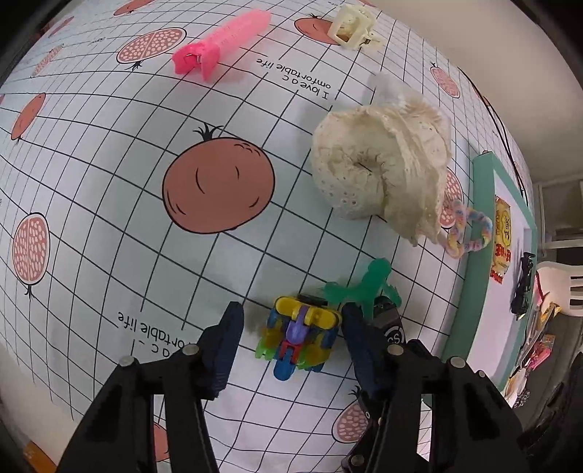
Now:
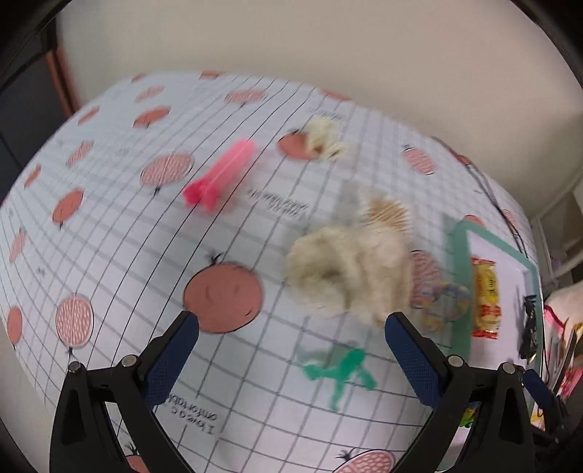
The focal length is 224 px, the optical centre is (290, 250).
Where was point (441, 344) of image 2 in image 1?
[458, 274]
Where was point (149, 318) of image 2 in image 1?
[115, 221]
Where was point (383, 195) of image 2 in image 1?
[419, 97]
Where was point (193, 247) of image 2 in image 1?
[180, 120]
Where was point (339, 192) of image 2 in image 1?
[367, 82]
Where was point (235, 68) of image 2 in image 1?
out of view
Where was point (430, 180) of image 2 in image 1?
[455, 104]
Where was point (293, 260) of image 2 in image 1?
[321, 138]
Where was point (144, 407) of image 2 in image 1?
on the gripper
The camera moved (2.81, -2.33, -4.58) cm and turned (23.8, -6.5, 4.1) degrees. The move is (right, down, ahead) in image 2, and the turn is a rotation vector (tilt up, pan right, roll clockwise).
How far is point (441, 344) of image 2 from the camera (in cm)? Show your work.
Same point in image 1: (458, 274)
Lens distortion: too large to triangulate
Depth by eye: about 17.8 cm
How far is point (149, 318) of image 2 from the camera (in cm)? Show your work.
Same point in image 1: (115, 221)
Lens distortion: too large to triangulate
Depth by eye: about 16.4 cm
